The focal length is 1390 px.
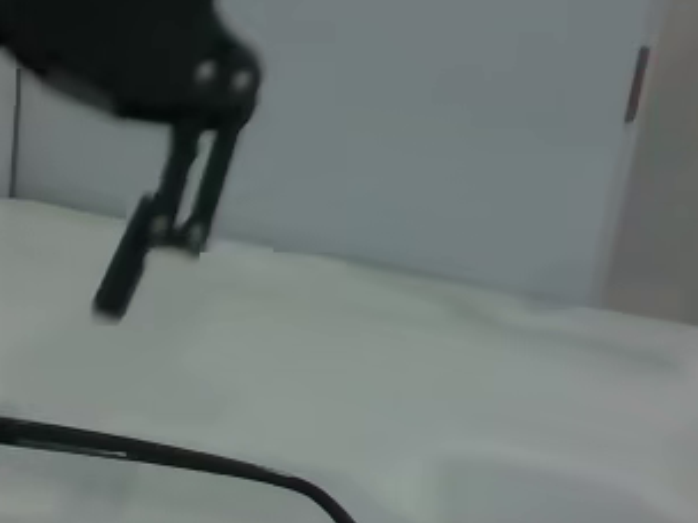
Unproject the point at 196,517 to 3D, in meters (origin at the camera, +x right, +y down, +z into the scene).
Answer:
(-0.053, 0.091, 0.487)

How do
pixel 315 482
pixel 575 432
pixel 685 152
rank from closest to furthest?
pixel 315 482 → pixel 575 432 → pixel 685 152

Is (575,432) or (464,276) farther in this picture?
(464,276)

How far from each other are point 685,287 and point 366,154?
1.194 meters

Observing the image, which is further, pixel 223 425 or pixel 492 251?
pixel 492 251

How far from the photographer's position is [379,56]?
859mm

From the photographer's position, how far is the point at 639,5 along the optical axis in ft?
2.721

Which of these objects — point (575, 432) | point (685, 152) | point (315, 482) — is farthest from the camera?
point (685, 152)

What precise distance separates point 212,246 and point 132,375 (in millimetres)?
259

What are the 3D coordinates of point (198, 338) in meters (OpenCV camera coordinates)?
(-0.074, 0.038, 0.687)

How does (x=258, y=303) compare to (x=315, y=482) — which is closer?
(x=315, y=482)

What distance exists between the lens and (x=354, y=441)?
1.912 ft

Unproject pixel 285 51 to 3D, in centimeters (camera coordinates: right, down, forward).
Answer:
(-3.9, -12.8, 86.8)

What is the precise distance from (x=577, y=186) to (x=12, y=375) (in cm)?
38.9

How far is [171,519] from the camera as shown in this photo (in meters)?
0.482

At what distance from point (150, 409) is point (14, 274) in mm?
198

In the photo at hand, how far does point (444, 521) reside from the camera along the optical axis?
518mm

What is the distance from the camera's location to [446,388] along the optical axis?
0.667 meters

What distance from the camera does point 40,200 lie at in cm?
91.9

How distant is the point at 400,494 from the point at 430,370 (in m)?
0.161

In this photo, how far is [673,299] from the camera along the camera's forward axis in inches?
78.05

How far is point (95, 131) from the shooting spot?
0.903 m

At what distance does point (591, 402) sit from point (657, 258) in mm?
1331
